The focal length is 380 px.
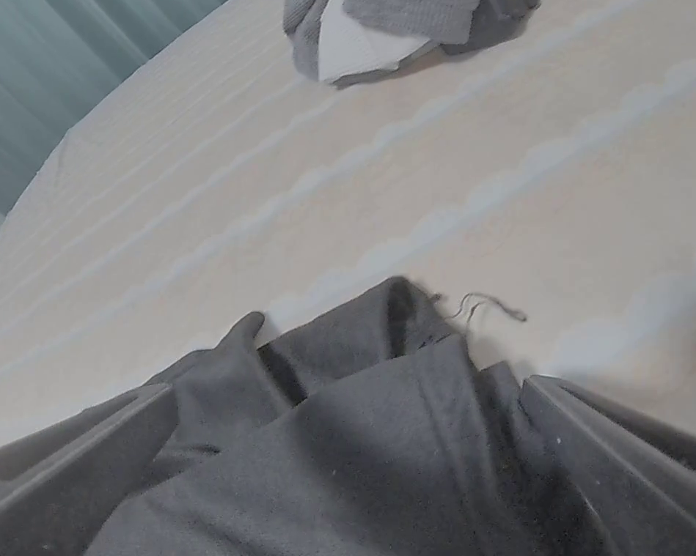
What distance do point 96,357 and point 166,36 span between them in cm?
150.1

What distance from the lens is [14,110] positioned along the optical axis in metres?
1.358

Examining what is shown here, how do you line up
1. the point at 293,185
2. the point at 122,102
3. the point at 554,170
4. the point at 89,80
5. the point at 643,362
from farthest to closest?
the point at 89,80 > the point at 122,102 > the point at 293,185 > the point at 554,170 > the point at 643,362

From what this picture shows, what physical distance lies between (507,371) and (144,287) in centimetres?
25.4

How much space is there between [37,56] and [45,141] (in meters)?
0.483

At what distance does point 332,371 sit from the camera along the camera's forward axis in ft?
0.465

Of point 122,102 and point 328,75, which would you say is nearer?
point 328,75

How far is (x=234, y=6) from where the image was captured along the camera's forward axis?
2.595ft

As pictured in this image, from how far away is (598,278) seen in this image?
119 millimetres

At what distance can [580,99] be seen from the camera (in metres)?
0.152

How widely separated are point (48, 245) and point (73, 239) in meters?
0.117

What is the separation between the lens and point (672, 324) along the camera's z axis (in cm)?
10.0

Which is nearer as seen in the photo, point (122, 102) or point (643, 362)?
point (643, 362)

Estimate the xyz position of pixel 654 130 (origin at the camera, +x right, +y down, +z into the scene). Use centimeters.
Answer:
(13.1, -5.6, 12.6)

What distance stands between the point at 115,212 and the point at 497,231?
0.407m

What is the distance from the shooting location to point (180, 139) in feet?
1.301

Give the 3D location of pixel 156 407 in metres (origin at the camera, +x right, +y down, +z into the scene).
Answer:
(-0.046, 0.033, 0.086)

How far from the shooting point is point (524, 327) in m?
0.127

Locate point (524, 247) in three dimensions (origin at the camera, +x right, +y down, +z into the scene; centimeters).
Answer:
(6.8, -1.0, 13.9)

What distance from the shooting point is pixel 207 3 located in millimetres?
1143

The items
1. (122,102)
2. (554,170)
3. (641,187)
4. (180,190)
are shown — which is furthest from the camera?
(122,102)

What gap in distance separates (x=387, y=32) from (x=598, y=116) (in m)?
0.142
